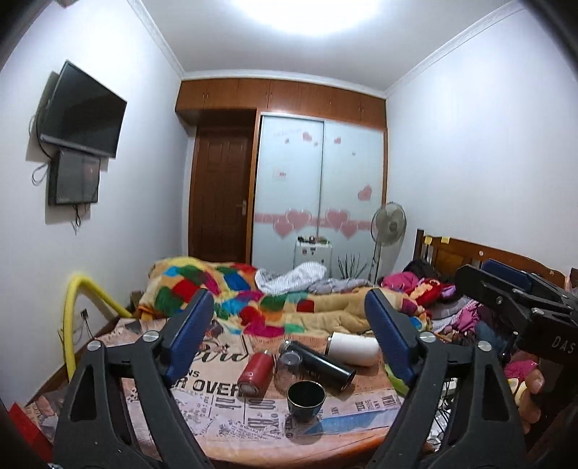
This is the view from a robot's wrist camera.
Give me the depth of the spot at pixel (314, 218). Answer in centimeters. 241.6 cm, roughly.
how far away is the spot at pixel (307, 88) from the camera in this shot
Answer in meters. 2.185 m or so.
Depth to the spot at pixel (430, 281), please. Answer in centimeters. The spot at pixel (430, 281) sits about 112.6 cm away.
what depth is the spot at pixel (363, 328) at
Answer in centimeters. Roughly 83.0 cm.
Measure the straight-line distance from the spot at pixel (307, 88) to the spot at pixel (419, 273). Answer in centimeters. roughly 225.2 cm
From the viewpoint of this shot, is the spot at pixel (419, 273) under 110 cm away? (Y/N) N
